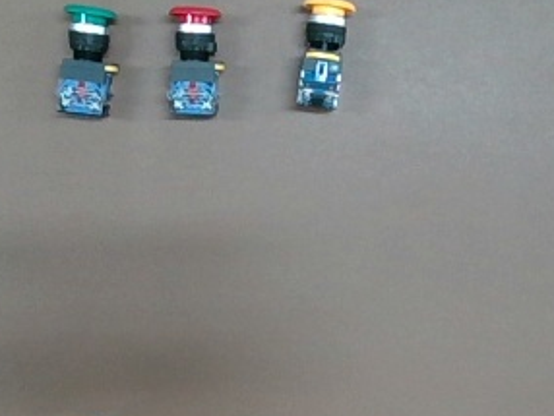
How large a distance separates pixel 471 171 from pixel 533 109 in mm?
66

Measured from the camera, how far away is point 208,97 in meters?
0.562

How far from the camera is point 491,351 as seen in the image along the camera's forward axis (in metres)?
0.604

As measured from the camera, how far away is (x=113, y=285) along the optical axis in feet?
1.975

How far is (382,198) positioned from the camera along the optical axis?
0.595 metres

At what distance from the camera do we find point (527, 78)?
586 mm

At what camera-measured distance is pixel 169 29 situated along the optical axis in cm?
58.5

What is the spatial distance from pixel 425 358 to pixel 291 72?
0.253 m

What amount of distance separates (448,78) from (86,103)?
0.273 metres

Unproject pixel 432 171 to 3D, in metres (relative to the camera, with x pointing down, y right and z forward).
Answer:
(-0.028, 0.122, 0.593)

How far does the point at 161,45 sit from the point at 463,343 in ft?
1.101

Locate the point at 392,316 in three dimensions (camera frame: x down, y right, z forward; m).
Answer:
(0.088, 0.093, 0.602)

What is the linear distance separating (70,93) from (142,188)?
0.089 meters

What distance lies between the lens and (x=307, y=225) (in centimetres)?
59.7

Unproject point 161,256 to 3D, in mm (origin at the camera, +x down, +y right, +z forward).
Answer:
(39, -92, 600)

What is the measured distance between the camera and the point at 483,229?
59.6 centimetres

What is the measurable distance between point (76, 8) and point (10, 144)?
11.9 centimetres

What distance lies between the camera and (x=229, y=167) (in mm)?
594
